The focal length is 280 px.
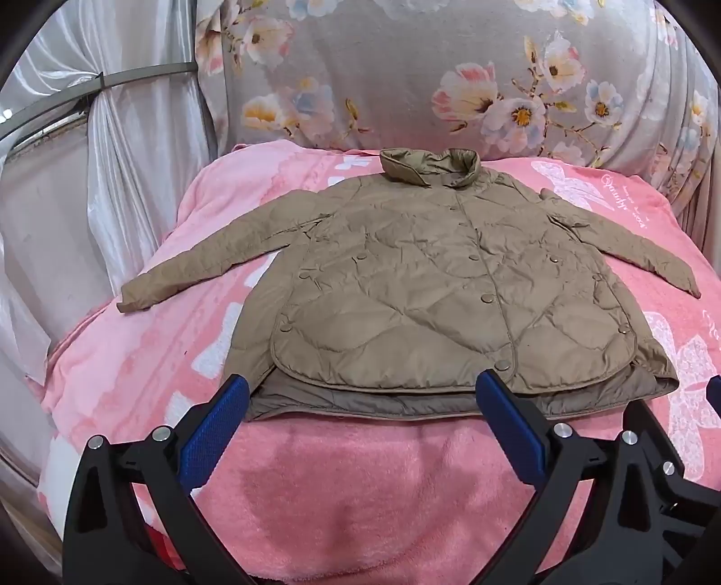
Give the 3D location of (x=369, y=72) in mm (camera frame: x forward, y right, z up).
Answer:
(535, 21, 549)

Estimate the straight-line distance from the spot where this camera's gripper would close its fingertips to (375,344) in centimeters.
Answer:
9.5

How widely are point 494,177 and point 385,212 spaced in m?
0.298

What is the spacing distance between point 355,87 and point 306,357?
0.686m

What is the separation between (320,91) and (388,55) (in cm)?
21.3

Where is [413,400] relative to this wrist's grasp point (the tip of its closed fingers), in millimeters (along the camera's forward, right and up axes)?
(63, 40, -47)

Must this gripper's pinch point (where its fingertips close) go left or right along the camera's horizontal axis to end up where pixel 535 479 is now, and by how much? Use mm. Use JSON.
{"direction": "right", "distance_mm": 50}

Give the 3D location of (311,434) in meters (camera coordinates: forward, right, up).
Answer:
(0.209, -0.042, -0.122)

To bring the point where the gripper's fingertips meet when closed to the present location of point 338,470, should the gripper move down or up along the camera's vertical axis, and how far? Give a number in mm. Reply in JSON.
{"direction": "down", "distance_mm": 107}

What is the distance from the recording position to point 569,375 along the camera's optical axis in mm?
175

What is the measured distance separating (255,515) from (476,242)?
0.396m

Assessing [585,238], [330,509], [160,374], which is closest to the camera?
[330,509]

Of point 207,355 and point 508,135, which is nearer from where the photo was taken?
point 207,355

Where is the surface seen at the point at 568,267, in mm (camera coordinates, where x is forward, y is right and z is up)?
(290, 274, 31)

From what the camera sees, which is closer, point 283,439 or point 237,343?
point 283,439

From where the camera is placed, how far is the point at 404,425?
0.207 metres

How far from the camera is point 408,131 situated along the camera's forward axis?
2.195 feet

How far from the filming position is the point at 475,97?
53.1 cm

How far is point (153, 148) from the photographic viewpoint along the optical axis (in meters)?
0.453

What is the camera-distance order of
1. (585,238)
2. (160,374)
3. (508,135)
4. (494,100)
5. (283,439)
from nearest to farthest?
(283,439), (160,374), (585,238), (494,100), (508,135)

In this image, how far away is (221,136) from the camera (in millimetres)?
652

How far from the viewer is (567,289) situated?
0.262m

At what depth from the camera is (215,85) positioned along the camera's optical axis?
1.700ft

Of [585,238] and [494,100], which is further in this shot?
[494,100]

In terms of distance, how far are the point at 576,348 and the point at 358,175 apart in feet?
2.010

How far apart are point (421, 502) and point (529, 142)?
2.932 feet

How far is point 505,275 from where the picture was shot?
0.292m
